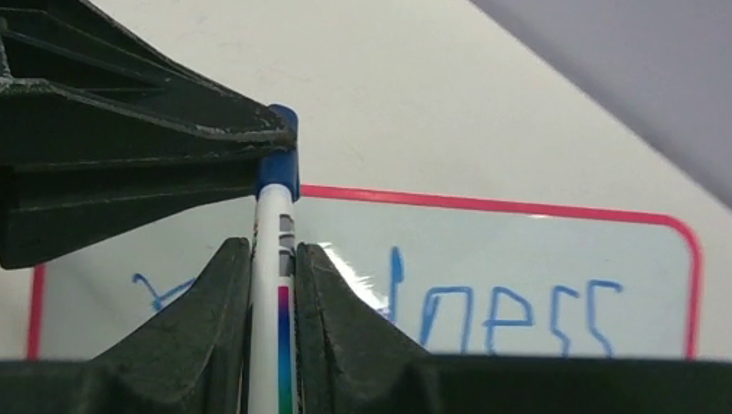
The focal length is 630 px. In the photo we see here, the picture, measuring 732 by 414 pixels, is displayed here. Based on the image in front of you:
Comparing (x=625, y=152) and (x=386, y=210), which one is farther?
(x=625, y=152)

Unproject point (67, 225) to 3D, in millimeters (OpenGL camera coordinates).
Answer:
(-76, -5, -151)

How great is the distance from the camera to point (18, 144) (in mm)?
126

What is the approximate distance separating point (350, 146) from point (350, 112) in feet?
0.123

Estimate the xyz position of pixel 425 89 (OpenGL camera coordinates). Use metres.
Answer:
(0.054, 0.110, -0.594)

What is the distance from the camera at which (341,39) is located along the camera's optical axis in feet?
1.956

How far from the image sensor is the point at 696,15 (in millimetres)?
545

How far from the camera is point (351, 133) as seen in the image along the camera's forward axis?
54.7 centimetres

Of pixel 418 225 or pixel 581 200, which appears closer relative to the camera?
pixel 418 225

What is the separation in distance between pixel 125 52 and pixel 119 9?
43.6cm

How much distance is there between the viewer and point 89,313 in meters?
0.292

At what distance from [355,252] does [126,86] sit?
0.183m

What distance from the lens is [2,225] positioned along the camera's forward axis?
5.57 inches

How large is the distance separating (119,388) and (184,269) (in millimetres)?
275

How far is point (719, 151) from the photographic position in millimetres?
607

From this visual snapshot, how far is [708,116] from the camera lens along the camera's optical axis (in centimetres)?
59.3

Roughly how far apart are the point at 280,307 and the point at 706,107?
57.6cm

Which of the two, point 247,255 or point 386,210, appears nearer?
point 247,255

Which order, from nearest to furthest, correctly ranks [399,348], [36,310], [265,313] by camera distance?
[399,348] → [265,313] → [36,310]

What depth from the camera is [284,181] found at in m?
0.164

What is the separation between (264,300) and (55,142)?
6.0cm

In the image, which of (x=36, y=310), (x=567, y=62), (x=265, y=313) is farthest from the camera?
(x=567, y=62)

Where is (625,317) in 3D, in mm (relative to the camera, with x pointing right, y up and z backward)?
(137, -59, -359)
